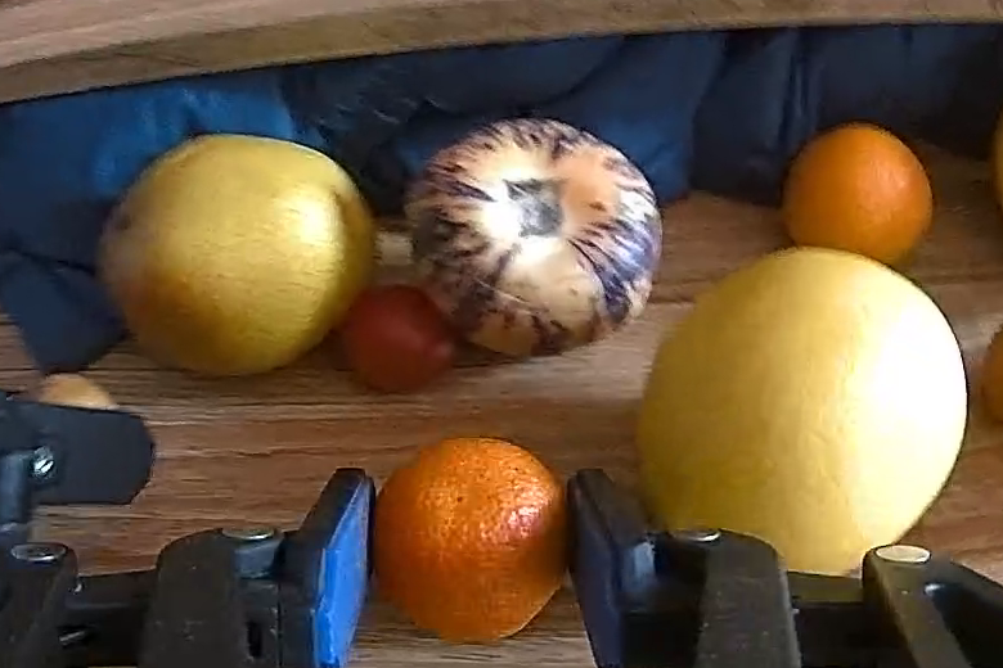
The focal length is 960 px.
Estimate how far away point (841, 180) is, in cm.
20.4
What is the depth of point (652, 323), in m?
0.218
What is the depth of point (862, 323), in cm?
14.6
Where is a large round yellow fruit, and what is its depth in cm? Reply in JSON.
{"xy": [805, 406], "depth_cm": 14.3}
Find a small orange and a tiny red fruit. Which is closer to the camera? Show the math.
Small orange: pixel (469, 528), depth ≈ 12.9 cm
Tiny red fruit: pixel (397, 342), depth ≈ 20.7 cm
Comparison: 12.9 < 20.7
Closer to the camera: small orange
